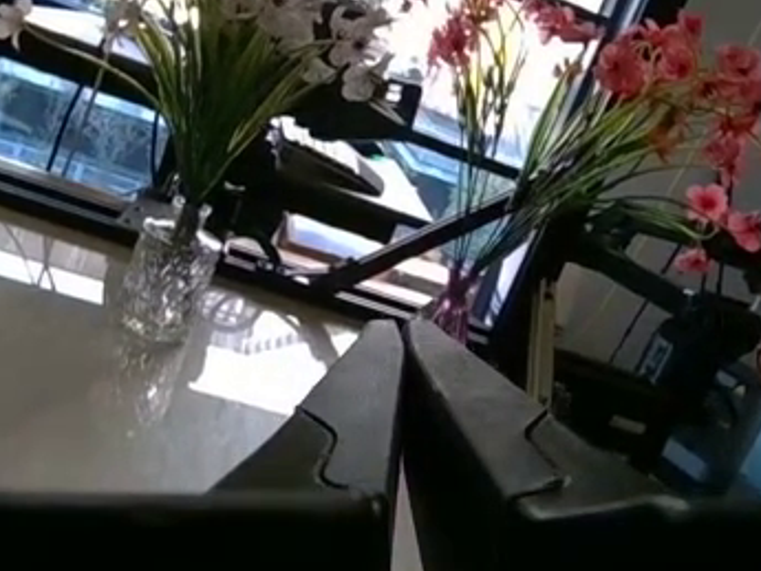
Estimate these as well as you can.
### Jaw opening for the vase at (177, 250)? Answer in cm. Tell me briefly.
6.3 cm wide.

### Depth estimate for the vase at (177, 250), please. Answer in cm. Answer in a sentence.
The vase at (177, 250) sits about 54.9 cm away.

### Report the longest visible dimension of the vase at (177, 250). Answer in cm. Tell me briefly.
11.2 cm or so.

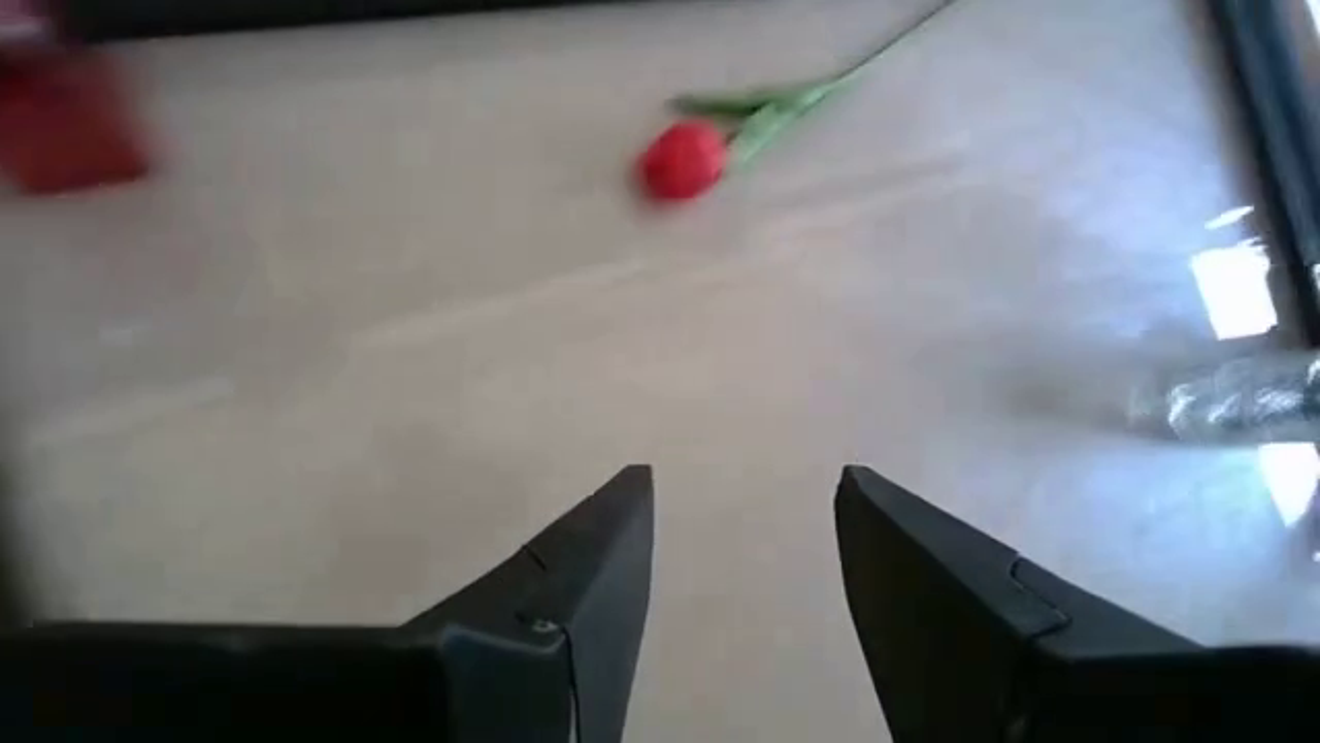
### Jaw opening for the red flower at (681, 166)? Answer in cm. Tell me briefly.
3.6 cm wide.

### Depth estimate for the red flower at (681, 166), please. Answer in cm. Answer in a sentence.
The red flower at (681, 166) sits about 34.1 cm away.

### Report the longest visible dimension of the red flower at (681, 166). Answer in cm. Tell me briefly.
5.1 cm or so.

